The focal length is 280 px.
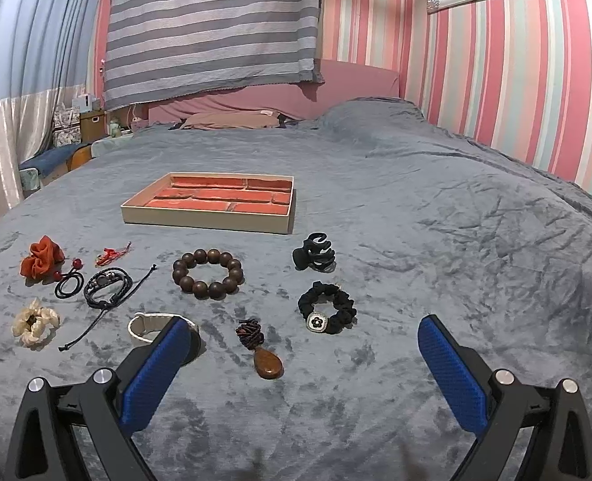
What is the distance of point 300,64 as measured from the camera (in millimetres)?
1686

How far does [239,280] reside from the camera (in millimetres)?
349

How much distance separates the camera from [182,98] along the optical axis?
69.92 inches

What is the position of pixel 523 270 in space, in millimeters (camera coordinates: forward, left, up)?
(329, -362, -48)

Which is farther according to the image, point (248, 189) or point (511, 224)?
point (248, 189)

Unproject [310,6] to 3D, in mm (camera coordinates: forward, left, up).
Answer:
(1450, -95, 1685)

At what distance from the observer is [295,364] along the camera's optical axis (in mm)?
249

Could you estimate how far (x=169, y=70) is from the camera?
1636 millimetres

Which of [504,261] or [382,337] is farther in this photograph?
[504,261]

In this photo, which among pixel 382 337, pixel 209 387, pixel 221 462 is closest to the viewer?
pixel 221 462

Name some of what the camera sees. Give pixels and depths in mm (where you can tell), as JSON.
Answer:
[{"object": "black scrunchie", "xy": [327, 308], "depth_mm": 322}, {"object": "brown bead bracelet", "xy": [208, 273]}, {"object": "grey blanket", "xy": [458, 234], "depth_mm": 439}, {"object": "beige tray", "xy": [208, 222], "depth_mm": 460}, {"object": "white band", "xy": [145, 326]}, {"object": "brown pendant", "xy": [267, 362], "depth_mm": 237}]

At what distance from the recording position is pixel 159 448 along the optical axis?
15.1 centimetres

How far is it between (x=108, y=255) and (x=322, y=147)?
3.383 ft

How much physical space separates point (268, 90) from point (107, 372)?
2114mm

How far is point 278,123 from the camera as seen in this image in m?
1.719

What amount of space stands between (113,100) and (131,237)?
2.056 meters

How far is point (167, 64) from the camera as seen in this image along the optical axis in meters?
1.606

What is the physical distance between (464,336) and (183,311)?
1.103 ft
